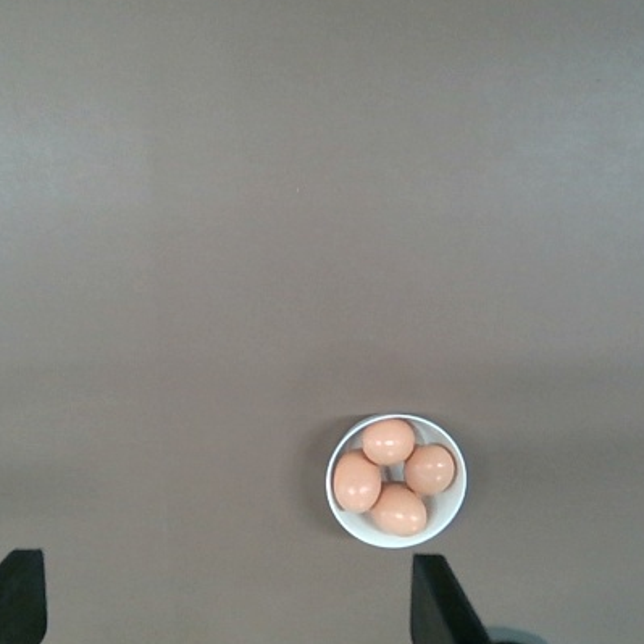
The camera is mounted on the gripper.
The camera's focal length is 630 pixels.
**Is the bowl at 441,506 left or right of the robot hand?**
right

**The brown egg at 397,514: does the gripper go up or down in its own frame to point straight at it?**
down

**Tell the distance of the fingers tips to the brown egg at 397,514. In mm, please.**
roughly 380 millimetres

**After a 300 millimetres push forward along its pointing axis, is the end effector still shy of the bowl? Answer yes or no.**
yes

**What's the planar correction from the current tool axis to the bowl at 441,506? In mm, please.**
right: 157 millimetres / down: 125 millimetres

